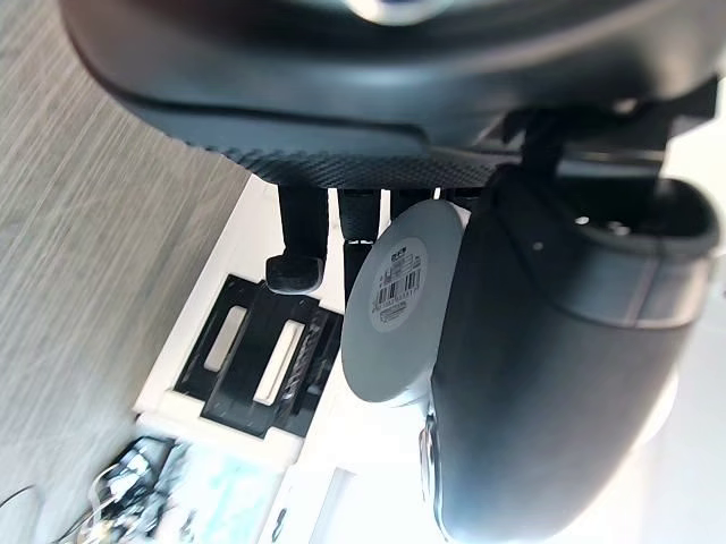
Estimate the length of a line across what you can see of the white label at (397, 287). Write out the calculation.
Real span ~ 2.9 cm
Edges: (383, 331), (413, 239)
Span in pixels = sqrt((413 - 383)**2 + (331 - 239)**2) = 97 px
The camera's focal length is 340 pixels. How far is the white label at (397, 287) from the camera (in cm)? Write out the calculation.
Depth = focal length * real span / span in pixels = 340 * 2.9 / 97 = 10.2 cm
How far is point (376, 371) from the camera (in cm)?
9.7
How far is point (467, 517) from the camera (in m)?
0.067
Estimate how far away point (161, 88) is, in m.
0.047
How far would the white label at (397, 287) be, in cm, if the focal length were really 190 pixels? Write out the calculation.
Depth = focal length * real span / span in pixels = 190 * 2.9 / 97 = 5.7 cm
